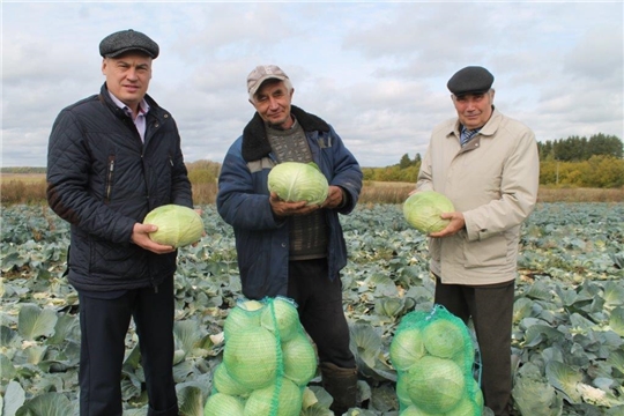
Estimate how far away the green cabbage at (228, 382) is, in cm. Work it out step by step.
Endpoints: (216, 366), (246, 396)
Physical size ≈ 22.4 cm
Apparent size = √((246 - 216)² + (396 - 366)²) = 42 px
Focal length ≈ 490 px
Distance = focal length · physical size / apparent size = 490 · 22.4 / 42 = 261.3 cm
